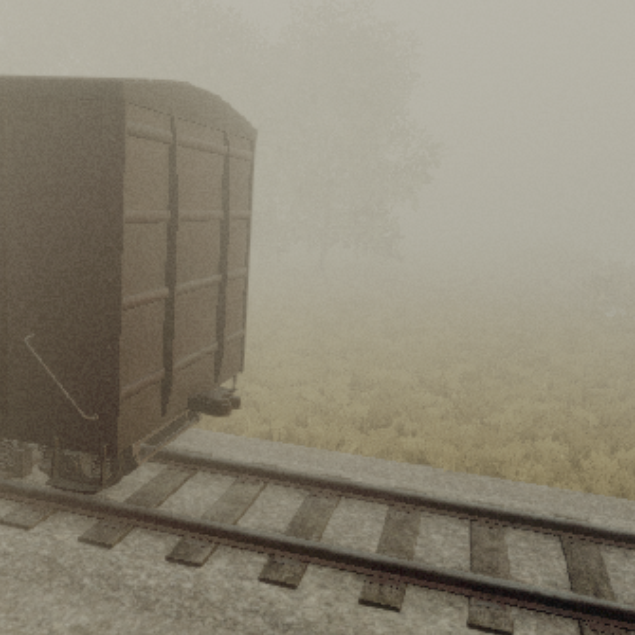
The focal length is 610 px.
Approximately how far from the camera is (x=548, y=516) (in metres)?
7.48

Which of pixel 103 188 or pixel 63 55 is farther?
pixel 63 55

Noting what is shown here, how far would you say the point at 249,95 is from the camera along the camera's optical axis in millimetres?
28108

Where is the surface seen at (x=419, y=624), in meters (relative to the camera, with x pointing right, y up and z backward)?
(0.96, -2.84, -5.84)

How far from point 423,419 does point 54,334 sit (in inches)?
305

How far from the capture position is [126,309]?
20.0 feet

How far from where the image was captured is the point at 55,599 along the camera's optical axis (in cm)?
615

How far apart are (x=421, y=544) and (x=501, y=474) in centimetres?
388

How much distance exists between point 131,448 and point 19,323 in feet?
5.90

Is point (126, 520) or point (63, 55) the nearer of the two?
point (126, 520)

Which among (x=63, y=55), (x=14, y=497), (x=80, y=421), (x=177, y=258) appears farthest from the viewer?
(x=63, y=55)

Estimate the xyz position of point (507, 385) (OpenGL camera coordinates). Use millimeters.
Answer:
(4821, -1675, -15387)

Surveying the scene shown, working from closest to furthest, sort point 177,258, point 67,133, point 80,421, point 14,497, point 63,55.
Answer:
point 67,133
point 80,421
point 177,258
point 14,497
point 63,55

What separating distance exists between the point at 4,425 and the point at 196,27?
25.1 metres

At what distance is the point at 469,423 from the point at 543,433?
4.75ft

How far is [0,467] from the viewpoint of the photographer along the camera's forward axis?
732 centimetres

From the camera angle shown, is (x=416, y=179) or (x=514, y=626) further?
(x=416, y=179)

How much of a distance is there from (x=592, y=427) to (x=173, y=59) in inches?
925

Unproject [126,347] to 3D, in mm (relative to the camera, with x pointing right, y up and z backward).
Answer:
(-1936, -284, -6250)

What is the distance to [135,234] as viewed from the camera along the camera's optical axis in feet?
20.1

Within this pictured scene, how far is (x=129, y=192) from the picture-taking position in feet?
19.5

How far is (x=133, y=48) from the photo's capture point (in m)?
26.9

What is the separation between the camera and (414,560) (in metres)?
6.85
